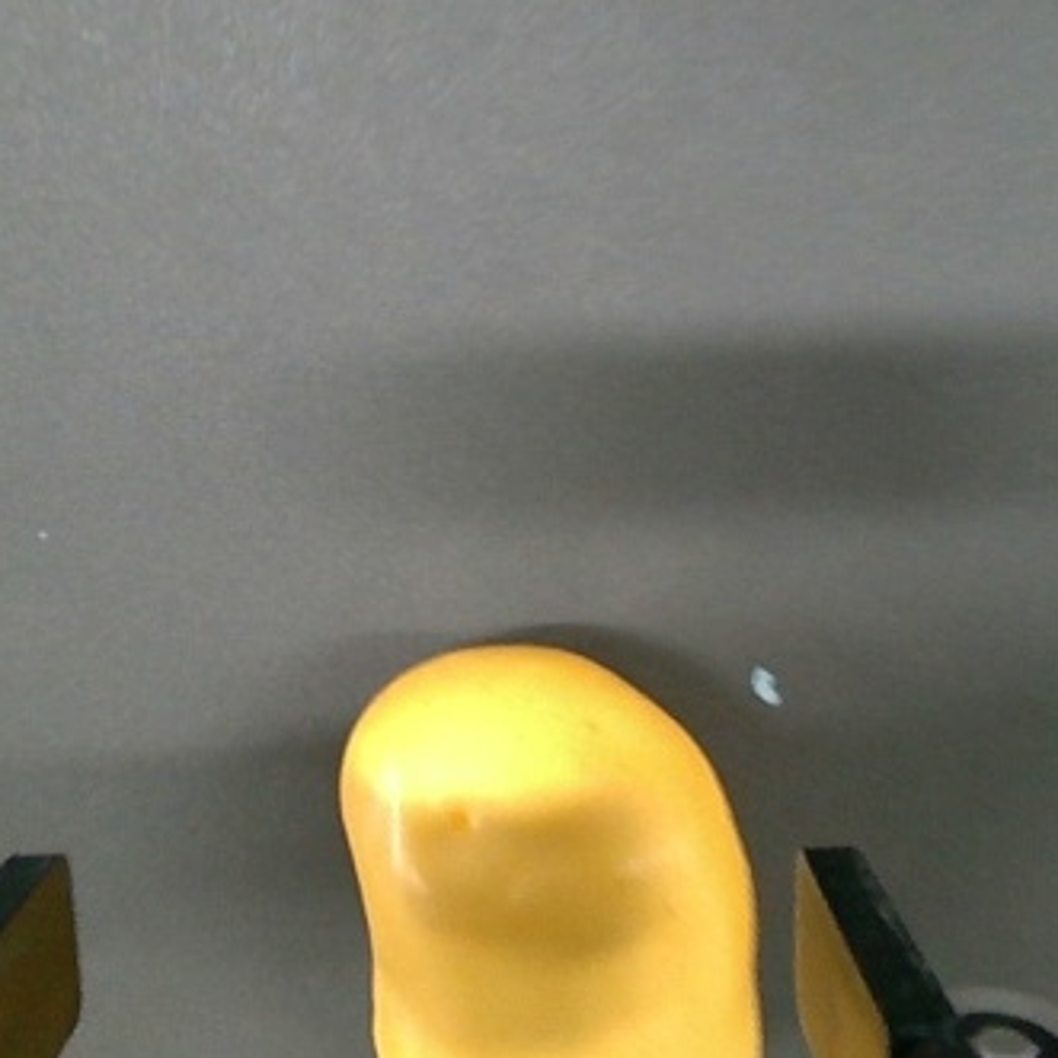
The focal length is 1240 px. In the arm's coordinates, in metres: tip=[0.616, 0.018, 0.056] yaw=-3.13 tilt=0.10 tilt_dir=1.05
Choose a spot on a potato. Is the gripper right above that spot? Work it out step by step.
Potato: at (551, 931)
Going straight down, the gripper lands at: (450, 882)
Gap right in the image ≈ 0.014 m
Gap up in the image ≈ -0.007 m
Image right, in the arm's axes = (cos(yaw), sin(yaw)) = (cos(-3.13), sin(-3.13)) = (-1.000, -0.012)
Image up, in the arm's axes = (-sin(yaw), cos(yaw)) = (0.012, -1.000)
Move = gap right * image right + gap up * image up = 0.014 * (-1.000, -0.012) + (-0.007) * (0.012, -1.000) = (-0.014, 0.007) m
Goal = tip + move = (0.616, 0.018) + (-0.014, 0.007) = (0.602, 0.025) m
Length of the move = sqrt((-0.014)^2 + 0.007^2) = 0.016 m
Lined up (within 0.02 m)? 0.016 < 0.02, so yes
